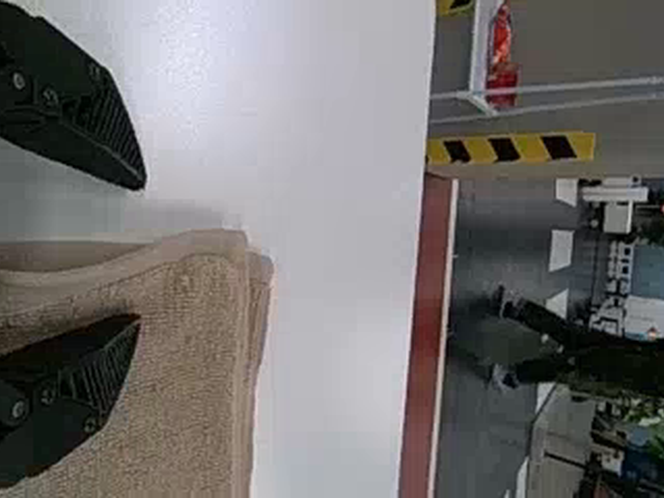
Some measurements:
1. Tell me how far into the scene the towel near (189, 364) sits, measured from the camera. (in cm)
21.1cm
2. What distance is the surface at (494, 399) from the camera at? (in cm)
427.0cm
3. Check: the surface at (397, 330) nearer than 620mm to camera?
Yes
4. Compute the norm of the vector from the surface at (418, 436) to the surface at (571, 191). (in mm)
5540mm
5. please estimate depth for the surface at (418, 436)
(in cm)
282.3cm
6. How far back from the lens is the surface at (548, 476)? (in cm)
681.9cm
